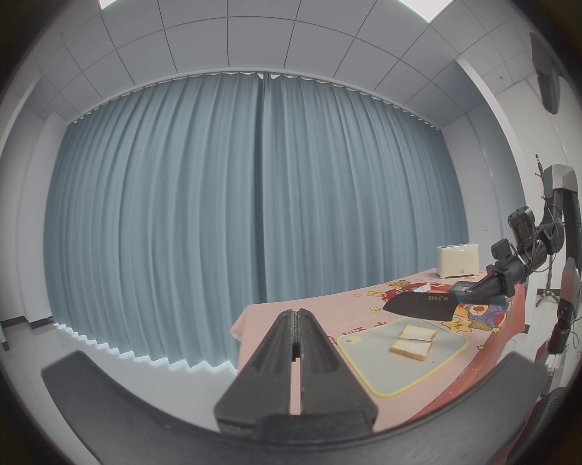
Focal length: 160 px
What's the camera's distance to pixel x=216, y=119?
1.121 metres

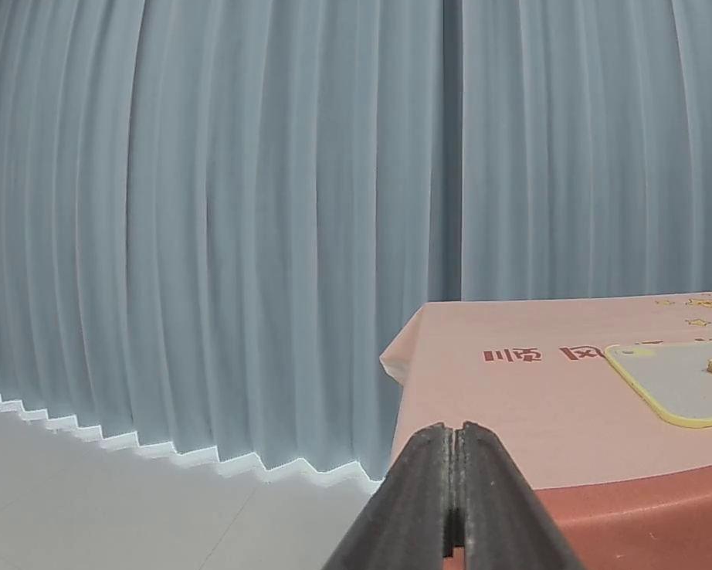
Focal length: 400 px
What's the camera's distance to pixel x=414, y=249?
1.228 metres

